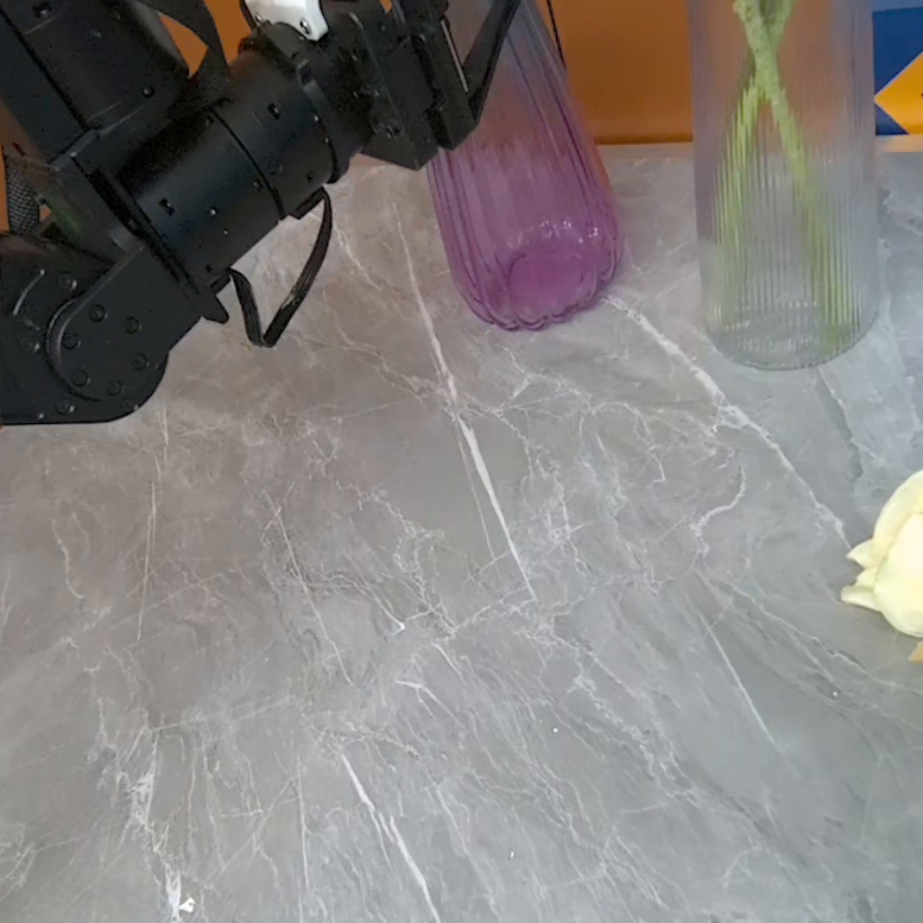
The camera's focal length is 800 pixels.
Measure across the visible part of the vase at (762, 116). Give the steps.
Physical size ≈ 7.3 cm
Opposite edges: (694, 119), (873, 113)
Apparent size = √((873 − 694)² + (119 − 113)²) = 179 px
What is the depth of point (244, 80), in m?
0.327
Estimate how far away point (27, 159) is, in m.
0.291
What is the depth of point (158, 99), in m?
0.293
